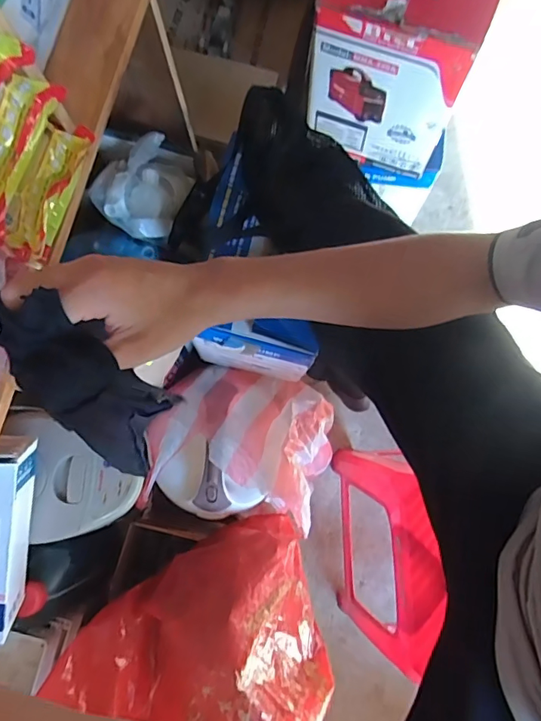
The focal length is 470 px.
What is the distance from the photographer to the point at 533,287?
0.353m

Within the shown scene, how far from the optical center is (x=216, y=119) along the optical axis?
0.950 m

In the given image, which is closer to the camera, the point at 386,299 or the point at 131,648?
the point at 386,299

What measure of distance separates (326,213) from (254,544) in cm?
54.5

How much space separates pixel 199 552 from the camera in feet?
2.604

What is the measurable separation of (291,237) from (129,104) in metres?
0.360

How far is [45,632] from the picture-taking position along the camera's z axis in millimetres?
744

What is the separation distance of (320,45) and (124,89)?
30.0 cm

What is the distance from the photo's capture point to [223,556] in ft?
2.542

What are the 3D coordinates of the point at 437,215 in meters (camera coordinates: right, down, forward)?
(0.431, -0.375, 1.202)

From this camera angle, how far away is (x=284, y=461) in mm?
785

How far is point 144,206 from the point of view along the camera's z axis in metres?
0.741

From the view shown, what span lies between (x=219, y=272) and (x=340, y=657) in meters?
0.968

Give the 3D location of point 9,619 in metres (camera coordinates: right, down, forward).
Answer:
(-0.324, 0.323, 0.579)

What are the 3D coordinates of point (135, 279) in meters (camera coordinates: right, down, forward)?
(-0.086, -0.052, 0.299)

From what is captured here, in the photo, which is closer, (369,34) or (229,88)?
(369,34)

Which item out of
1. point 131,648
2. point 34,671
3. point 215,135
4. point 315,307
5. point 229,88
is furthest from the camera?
point 215,135

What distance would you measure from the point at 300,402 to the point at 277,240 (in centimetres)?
33.6

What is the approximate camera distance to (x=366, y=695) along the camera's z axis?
0.962m

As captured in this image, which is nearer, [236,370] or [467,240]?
[467,240]

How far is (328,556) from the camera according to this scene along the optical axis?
1.022m

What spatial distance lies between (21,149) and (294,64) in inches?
33.52

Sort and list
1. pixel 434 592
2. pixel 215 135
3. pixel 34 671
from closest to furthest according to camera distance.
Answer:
pixel 434 592
pixel 34 671
pixel 215 135
